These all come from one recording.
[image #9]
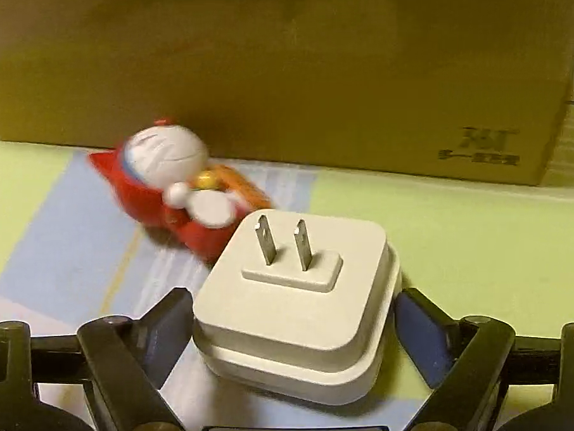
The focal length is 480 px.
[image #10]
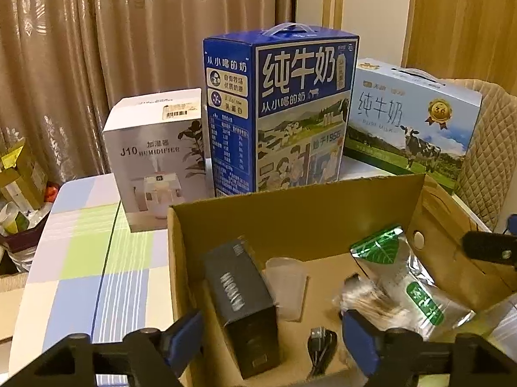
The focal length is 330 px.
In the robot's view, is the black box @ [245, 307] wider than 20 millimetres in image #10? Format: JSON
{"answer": true}
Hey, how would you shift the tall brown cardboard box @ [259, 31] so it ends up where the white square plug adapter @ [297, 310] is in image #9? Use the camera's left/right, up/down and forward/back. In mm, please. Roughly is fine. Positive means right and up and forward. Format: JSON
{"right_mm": 14, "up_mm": -90, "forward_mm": -46}
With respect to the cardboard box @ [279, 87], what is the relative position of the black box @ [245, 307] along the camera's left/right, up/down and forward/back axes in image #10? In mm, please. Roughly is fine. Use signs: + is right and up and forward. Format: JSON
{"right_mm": -28, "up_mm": -234, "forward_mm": -118}
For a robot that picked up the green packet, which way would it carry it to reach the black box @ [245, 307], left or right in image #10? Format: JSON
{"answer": "left"}
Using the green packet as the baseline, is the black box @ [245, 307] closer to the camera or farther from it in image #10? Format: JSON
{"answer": "closer"}
